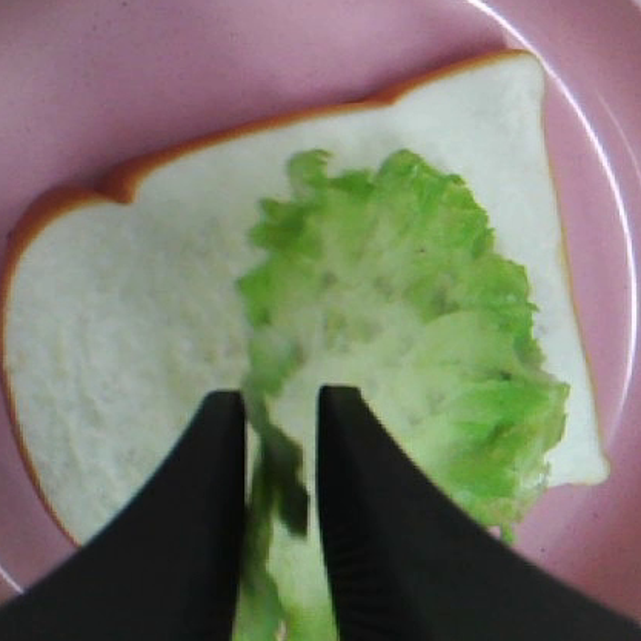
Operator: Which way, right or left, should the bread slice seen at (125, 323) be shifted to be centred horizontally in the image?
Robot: Right.
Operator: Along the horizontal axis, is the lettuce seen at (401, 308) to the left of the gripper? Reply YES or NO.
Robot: NO.
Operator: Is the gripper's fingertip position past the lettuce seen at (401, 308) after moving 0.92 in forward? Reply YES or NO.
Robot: NO.
